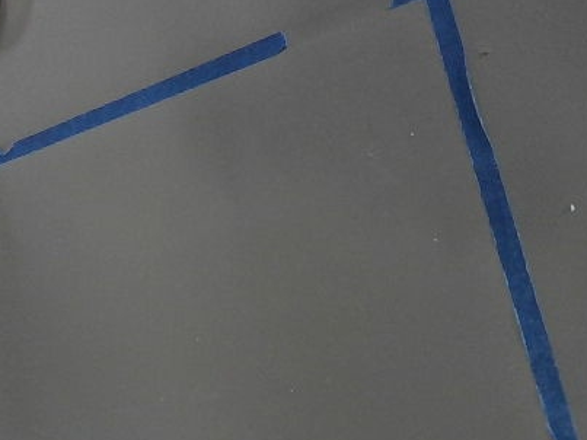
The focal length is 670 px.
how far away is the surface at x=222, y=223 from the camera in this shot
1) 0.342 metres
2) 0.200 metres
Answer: 1) 0.342 metres
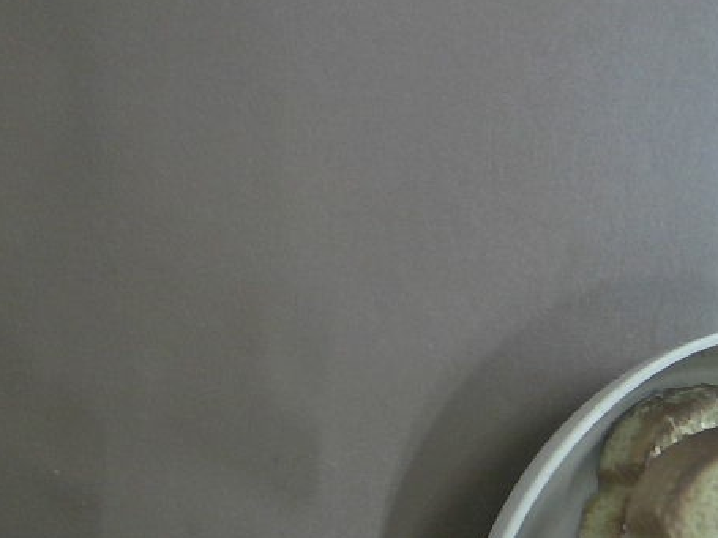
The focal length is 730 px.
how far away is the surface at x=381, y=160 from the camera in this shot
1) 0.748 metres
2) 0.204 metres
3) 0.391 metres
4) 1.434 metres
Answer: 2) 0.204 metres
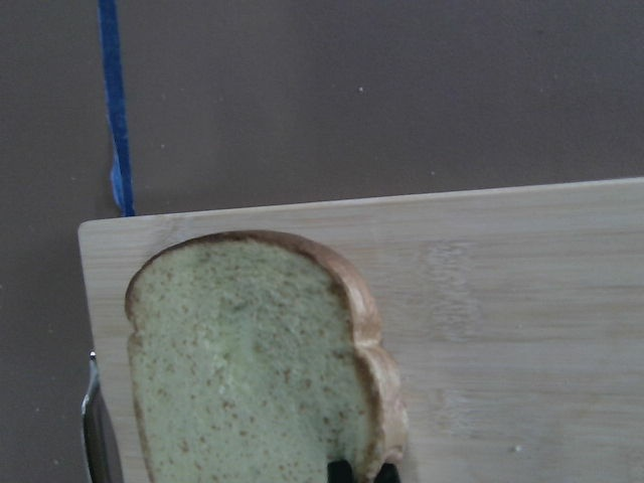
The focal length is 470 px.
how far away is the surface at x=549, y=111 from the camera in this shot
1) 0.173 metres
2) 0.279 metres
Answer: 1) 0.173 metres
